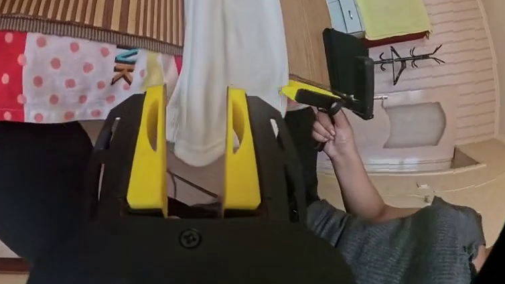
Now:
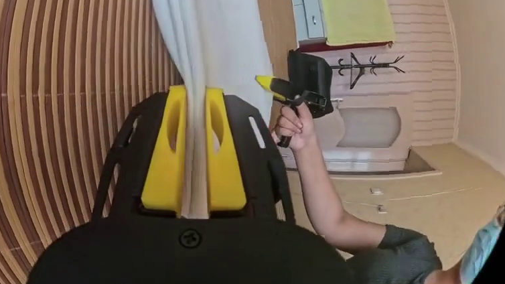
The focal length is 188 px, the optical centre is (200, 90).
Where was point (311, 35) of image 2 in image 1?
[349, 30]
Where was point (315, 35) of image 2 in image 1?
[353, 29]
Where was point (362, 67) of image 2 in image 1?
[403, 60]
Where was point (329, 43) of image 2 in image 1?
[368, 37]
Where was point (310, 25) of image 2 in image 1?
[347, 20]
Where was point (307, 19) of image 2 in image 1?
[343, 14]
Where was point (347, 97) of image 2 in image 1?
[392, 94]
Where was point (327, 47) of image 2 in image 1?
[366, 42]
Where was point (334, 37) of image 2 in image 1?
[372, 31]
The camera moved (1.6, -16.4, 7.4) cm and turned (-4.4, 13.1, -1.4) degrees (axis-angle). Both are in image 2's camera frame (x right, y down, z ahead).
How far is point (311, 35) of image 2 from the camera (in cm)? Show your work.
Match in image 1: (349, 30)
Lens distortion: too large to triangulate
Depth ≈ 231.3 cm
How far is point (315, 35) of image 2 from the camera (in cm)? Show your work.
Match in image 1: (353, 29)
Lens distortion: too large to triangulate
Depth ≈ 228.0 cm
